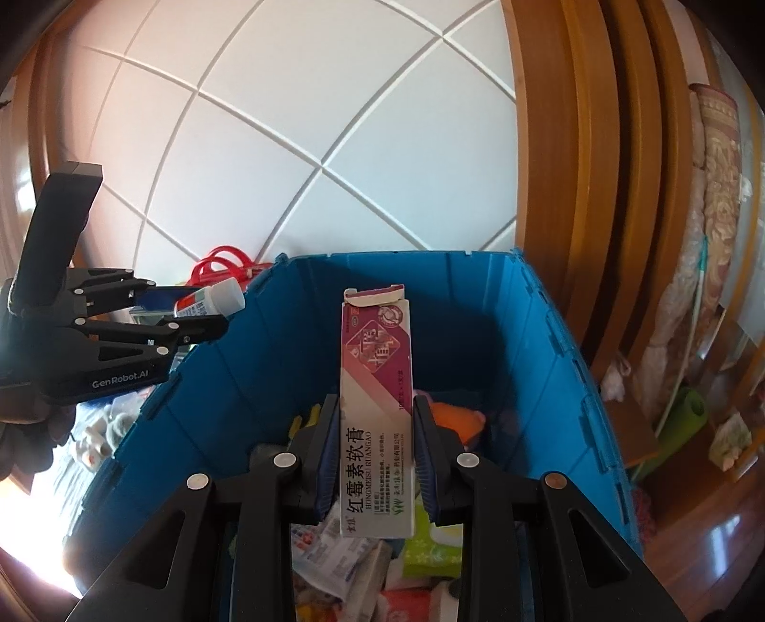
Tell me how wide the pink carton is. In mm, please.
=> Looks like 27 mm.
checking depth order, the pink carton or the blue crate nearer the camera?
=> I'd say the pink carton.
